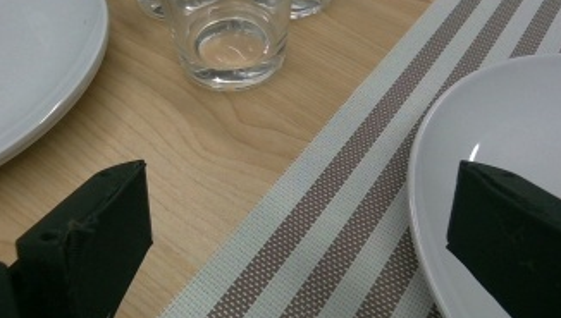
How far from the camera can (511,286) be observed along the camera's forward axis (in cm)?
7.8

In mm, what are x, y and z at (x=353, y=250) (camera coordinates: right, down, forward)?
(31, 39, 161)

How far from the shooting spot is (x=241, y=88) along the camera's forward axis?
209 mm

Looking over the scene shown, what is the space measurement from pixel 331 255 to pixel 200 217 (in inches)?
2.35

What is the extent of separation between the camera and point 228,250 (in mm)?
159

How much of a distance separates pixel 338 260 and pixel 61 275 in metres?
0.116

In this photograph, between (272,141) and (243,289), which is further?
(272,141)

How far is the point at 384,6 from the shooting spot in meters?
0.255

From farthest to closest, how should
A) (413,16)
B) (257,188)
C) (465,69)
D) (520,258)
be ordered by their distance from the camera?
1. (413,16)
2. (465,69)
3. (257,188)
4. (520,258)

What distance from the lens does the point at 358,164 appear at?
184 mm

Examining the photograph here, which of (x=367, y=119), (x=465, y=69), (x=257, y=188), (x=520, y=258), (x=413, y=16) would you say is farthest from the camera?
(x=413, y=16)

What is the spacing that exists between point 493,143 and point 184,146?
0.499 feet

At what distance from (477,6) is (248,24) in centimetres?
17.4

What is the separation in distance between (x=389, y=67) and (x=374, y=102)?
3.0cm

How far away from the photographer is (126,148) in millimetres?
187

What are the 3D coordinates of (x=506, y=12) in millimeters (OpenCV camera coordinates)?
(151, -98, 253)

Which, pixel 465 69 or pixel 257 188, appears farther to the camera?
pixel 465 69

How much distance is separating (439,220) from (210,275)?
97 millimetres

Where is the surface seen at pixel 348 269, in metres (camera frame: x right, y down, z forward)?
(0.028, 0.046, 0.156)

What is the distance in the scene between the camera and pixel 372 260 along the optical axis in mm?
158

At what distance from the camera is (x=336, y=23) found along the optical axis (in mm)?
244

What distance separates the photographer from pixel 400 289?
15.2 centimetres

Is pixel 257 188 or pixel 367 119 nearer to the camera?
pixel 257 188
